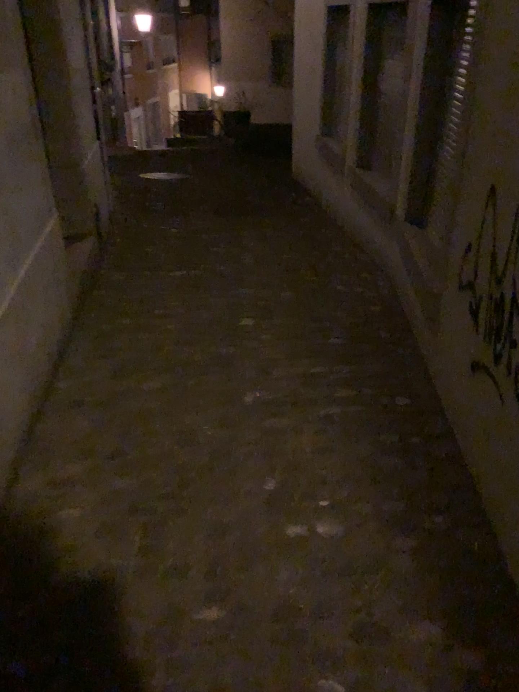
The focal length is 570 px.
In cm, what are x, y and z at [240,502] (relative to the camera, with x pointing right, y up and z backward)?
(-6, -55, -193)

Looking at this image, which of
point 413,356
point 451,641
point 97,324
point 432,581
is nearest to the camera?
point 451,641

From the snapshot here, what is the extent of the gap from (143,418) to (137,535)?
671 mm

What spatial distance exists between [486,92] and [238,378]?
1549mm

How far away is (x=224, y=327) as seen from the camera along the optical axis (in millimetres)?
3266

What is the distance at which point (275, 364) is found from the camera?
112 inches

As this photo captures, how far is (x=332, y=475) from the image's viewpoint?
204 cm

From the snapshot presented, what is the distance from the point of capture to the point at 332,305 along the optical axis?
3.53 meters

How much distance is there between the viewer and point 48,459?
84.1 inches

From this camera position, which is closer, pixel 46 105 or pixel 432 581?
pixel 432 581

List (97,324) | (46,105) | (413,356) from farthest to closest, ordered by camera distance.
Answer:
(46,105)
(97,324)
(413,356)

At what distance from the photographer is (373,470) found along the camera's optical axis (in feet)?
6.76

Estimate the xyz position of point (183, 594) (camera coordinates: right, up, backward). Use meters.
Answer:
(-0.21, -0.71, -1.59)

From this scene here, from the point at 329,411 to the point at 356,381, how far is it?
0.95ft

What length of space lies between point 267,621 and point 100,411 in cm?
124

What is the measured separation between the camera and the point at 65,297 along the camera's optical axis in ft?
10.1

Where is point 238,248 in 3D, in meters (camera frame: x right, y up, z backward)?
(-0.17, 0.74, -4.72)

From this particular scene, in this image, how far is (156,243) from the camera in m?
4.84

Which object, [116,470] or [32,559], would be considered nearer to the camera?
[32,559]

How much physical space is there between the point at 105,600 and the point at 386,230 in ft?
10.2

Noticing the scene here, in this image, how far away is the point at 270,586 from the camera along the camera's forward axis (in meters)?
1.62

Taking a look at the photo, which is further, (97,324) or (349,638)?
(97,324)

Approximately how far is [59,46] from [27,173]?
5.76 ft
